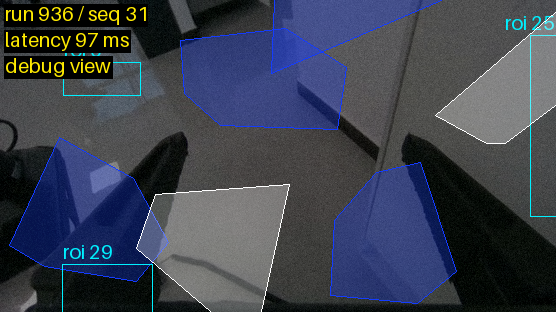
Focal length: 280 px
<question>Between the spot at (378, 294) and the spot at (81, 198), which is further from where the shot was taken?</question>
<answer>the spot at (81, 198)</answer>
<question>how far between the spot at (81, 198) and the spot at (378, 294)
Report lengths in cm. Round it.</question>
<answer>about 88 cm</answer>
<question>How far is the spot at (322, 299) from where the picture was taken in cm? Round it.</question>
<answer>about 62 cm</answer>
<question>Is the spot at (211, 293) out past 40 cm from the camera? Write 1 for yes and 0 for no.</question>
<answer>1</answer>
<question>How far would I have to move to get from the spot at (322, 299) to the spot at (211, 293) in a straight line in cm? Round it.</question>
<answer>about 25 cm</answer>
